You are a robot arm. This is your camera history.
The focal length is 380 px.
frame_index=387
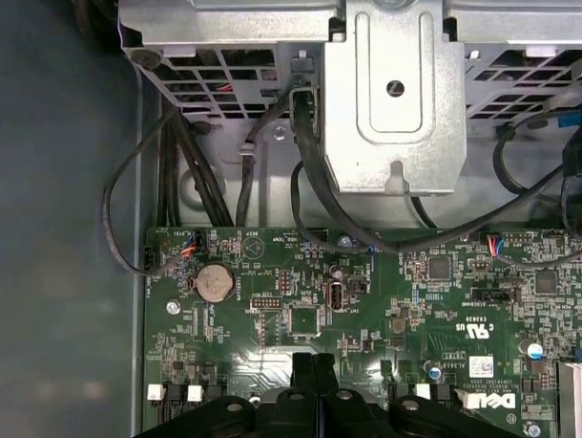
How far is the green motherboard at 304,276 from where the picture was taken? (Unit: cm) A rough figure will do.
21 cm
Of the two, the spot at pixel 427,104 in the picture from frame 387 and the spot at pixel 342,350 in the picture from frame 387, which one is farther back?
the spot at pixel 342,350 in the picture from frame 387
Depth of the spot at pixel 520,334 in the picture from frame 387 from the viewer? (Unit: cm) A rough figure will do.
20 cm
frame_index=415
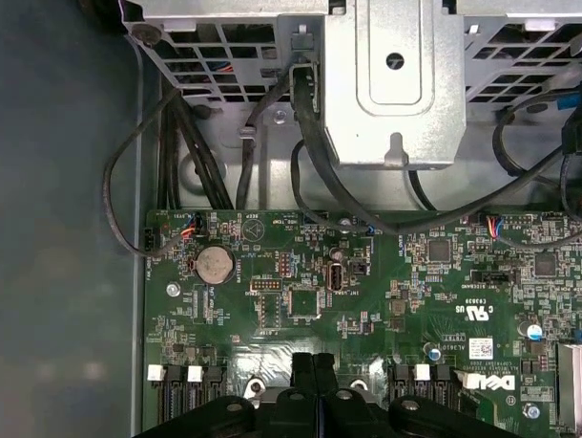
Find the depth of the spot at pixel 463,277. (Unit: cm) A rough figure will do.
21 cm
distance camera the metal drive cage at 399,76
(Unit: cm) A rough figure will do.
13 cm
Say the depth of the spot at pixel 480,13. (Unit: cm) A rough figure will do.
13 cm
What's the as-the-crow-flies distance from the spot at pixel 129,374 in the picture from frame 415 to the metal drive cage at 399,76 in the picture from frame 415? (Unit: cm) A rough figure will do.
19 cm
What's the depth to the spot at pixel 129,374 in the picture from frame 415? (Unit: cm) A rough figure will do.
20 cm
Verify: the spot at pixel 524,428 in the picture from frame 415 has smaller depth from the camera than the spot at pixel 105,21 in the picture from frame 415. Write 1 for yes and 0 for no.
0
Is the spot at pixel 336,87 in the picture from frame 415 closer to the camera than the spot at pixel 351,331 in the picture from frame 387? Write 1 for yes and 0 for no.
1
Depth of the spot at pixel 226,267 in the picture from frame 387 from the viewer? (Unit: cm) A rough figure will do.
20 cm
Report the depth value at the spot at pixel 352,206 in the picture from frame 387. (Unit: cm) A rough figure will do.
22 cm
